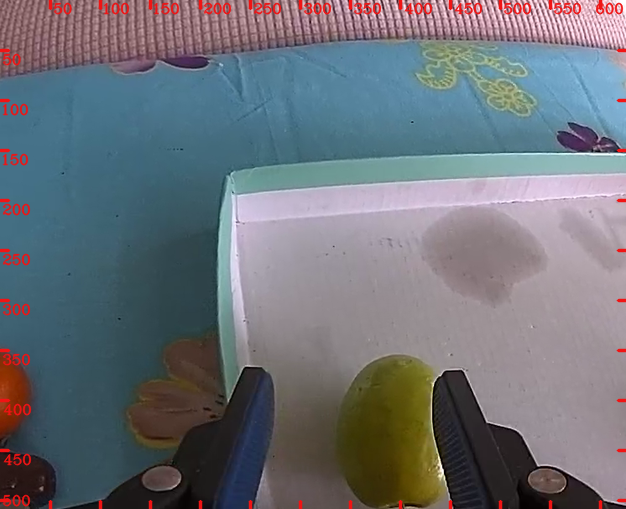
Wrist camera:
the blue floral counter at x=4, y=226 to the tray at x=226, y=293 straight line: 0.127 metres
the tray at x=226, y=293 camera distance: 0.175 metres
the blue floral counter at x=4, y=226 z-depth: 0.215 metres
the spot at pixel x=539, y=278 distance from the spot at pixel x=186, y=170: 0.173 metres
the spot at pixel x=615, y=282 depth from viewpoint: 0.222 metres
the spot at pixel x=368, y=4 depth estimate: 0.352 metres
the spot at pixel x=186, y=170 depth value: 0.241 metres
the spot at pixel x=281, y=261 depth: 0.215 metres
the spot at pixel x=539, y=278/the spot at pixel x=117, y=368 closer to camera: the spot at pixel x=117, y=368
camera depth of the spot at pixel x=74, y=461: 0.165 metres
